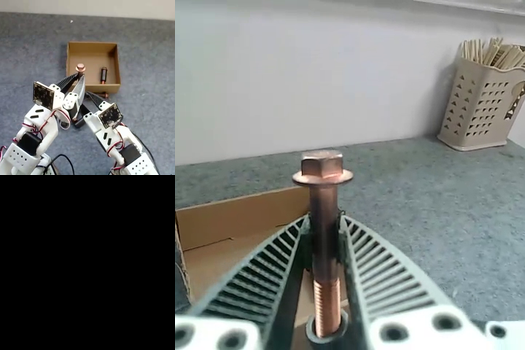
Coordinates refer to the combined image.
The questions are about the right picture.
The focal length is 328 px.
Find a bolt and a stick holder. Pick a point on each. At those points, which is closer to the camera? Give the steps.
Bolt: at (323, 176), depth ≈ 11.3 cm
Stick holder: at (485, 95), depth ≈ 57.7 cm
Depths: 11.3 < 57.7
Answer: bolt
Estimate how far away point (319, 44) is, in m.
0.466
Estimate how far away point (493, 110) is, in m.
0.610
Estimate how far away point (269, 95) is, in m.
0.471
